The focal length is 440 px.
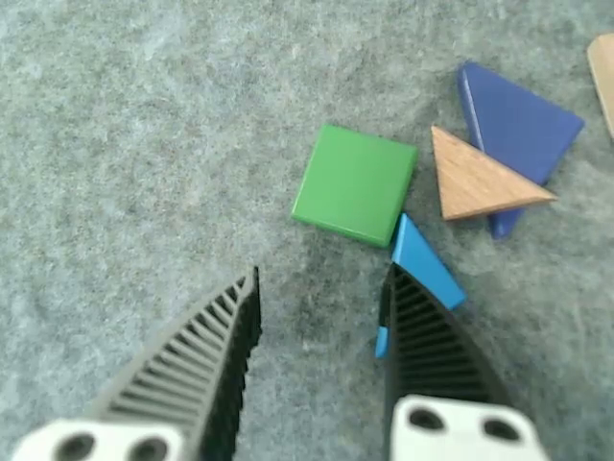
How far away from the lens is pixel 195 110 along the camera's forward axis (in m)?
0.15

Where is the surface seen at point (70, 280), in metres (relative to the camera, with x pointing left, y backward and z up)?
(0.076, -0.146, -0.018)

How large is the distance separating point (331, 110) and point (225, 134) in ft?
0.12

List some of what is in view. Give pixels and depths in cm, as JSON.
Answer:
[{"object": "blue triangle", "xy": [426, 274], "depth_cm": 12.7}, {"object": "wooden triangle", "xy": [479, 178], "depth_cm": 12.6}, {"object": "green square", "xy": [355, 184], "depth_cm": 13.6}]

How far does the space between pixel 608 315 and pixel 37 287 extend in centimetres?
18.2

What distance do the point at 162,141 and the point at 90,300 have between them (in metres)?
0.06

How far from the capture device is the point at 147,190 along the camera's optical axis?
0.15 m

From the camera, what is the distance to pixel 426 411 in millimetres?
71

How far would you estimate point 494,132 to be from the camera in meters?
0.14

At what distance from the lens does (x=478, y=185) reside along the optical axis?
127 mm

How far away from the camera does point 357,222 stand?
13.4 cm

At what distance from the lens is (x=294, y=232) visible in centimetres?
14.3

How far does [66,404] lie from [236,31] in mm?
138

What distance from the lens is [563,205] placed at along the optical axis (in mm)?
139

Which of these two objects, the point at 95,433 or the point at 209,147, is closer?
the point at 95,433

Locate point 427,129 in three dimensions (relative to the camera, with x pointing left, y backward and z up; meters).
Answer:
(-0.044, -0.147, 0.032)

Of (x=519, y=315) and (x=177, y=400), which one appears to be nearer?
(x=177, y=400)

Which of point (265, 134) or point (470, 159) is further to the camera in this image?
point (265, 134)
